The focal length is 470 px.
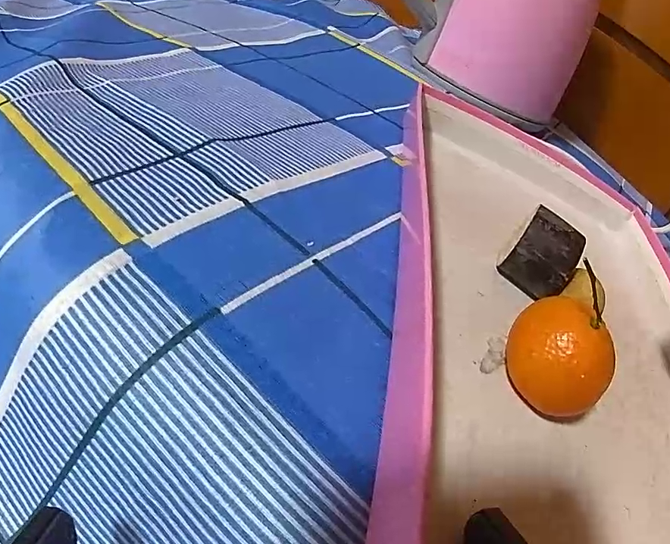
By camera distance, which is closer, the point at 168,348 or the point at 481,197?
the point at 168,348

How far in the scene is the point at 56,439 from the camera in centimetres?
11.6

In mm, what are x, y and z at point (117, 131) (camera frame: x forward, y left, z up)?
(194, 97, 70)

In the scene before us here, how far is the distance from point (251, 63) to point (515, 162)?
19.3 cm

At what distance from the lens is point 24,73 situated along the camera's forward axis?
0.701 feet

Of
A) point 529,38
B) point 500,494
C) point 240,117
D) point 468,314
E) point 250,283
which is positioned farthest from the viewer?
point 529,38

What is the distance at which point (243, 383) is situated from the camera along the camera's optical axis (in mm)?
121

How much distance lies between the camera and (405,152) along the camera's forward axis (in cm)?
24.4

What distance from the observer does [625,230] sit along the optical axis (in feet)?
0.983

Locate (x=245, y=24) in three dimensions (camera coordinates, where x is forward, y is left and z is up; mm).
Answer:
(391, 73, 238)

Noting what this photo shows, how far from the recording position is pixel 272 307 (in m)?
0.142

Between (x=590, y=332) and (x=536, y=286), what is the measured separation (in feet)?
0.185

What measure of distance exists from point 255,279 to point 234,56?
240 millimetres

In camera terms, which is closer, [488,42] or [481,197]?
[481,197]

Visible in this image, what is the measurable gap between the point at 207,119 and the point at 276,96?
0.213 ft

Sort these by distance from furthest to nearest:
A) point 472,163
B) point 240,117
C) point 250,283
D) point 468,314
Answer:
1. point 472,163
2. point 240,117
3. point 468,314
4. point 250,283

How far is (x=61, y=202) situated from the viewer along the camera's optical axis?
5.86 inches

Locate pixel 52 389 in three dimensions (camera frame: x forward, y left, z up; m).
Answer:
(0.119, 0.085, -0.033)

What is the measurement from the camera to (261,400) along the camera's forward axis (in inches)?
4.71

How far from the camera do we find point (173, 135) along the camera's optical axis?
202mm

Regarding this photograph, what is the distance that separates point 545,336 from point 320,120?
180 millimetres

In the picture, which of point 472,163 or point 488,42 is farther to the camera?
point 488,42

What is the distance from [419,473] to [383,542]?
0.019 m
